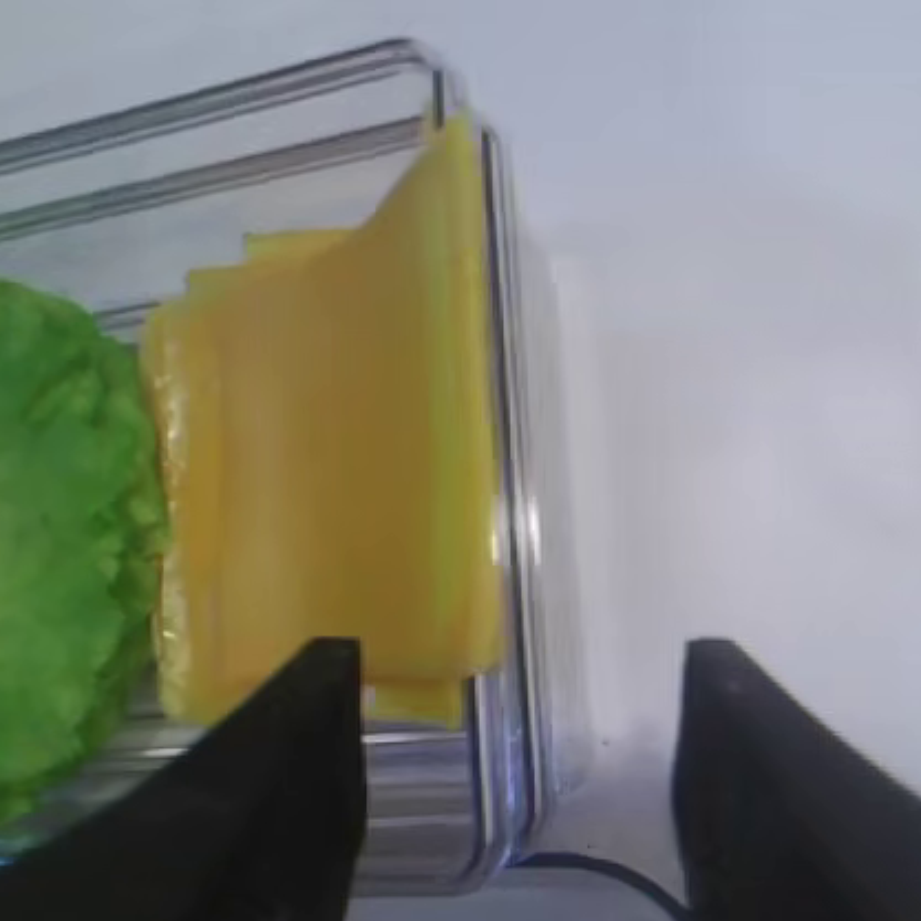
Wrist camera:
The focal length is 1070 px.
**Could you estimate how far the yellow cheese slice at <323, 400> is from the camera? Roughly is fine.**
21 cm.

